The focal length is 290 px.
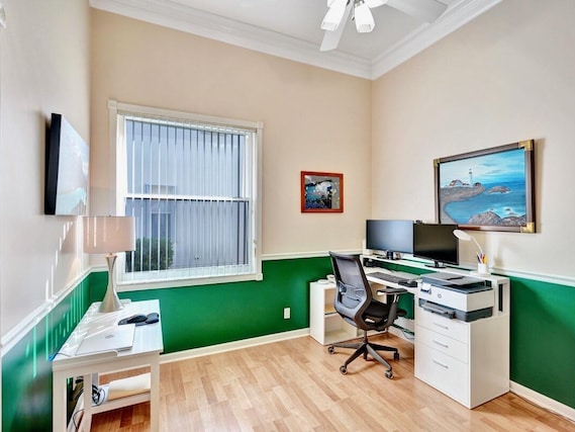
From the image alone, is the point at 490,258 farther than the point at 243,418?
Yes

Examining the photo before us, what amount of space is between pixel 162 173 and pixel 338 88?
2.30m

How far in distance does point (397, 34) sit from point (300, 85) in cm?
114

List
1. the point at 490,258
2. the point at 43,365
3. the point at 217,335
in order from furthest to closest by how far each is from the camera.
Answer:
the point at 217,335, the point at 490,258, the point at 43,365

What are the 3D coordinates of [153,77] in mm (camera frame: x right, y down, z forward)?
(-1238, -1276, 2731)

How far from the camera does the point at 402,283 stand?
266cm

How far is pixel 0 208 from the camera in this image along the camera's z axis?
1.03m

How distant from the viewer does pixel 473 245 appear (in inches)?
104

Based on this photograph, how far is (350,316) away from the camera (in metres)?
2.62

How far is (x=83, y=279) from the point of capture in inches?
89.1

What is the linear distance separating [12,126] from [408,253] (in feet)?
10.0

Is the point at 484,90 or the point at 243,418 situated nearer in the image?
the point at 243,418

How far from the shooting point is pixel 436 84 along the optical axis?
9.81 ft

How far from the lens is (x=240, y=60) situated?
308 centimetres

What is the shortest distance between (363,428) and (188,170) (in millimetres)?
2511

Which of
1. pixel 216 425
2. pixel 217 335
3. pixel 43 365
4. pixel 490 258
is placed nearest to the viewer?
pixel 43 365

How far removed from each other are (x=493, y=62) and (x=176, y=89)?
283 centimetres

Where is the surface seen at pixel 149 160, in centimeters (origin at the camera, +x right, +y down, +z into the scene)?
(-127, -51, 273)

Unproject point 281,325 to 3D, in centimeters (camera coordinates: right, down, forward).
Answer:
(-7, 121, 326)

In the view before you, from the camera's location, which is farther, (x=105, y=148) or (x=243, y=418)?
(x=105, y=148)

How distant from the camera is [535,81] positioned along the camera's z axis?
2.20 m

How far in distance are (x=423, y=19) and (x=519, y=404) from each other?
9.64 ft

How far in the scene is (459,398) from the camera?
7.04ft
